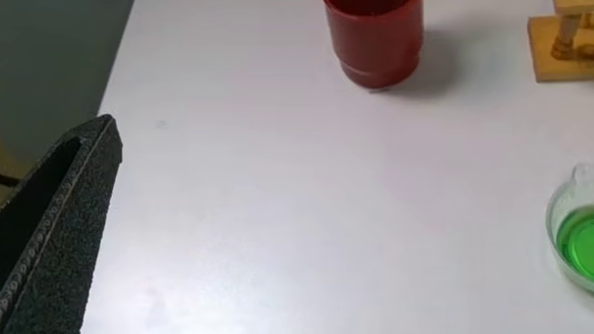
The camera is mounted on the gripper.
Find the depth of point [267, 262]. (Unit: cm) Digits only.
47.3
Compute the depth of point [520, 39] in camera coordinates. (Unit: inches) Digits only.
21.4
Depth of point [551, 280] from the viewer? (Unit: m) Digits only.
0.425
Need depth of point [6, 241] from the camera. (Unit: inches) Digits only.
3.5
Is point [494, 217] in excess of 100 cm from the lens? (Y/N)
N
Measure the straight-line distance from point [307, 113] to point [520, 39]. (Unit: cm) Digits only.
19.9
